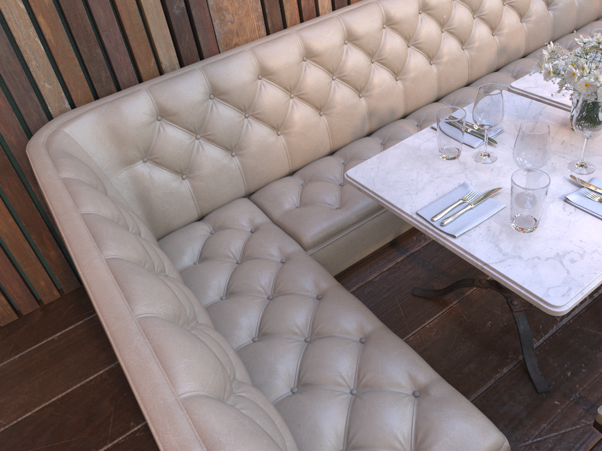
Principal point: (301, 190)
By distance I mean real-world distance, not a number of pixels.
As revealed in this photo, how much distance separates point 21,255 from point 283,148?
122 cm

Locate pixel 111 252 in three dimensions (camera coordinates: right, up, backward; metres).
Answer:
(-0.47, -0.16, -1.30)

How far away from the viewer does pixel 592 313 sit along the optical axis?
194cm

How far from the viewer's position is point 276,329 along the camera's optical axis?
1.71 meters

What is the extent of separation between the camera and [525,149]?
1349mm

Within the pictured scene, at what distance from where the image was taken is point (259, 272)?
1.91 meters

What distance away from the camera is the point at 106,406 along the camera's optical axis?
192cm

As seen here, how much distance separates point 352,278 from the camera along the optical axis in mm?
2256

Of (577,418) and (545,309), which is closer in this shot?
(545,309)

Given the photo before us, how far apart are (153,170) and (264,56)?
682 mm

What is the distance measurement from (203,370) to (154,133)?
4.23ft

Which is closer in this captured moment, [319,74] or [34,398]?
[34,398]

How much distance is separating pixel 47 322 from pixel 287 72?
60.5 inches

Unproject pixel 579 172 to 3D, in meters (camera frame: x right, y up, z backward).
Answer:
(0.83, 0.05, -1.55)

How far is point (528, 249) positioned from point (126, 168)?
1.49m

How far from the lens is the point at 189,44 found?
2238mm

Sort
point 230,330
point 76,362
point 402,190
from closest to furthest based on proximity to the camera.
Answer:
point 402,190 < point 230,330 < point 76,362

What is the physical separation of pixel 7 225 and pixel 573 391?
2.21 m

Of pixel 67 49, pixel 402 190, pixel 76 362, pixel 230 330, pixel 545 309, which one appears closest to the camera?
pixel 545 309

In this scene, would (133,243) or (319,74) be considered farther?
(319,74)

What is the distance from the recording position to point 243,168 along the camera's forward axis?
2302 mm

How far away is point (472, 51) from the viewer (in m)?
2.83

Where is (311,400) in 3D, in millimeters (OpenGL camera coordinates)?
(31, -598, -1478)
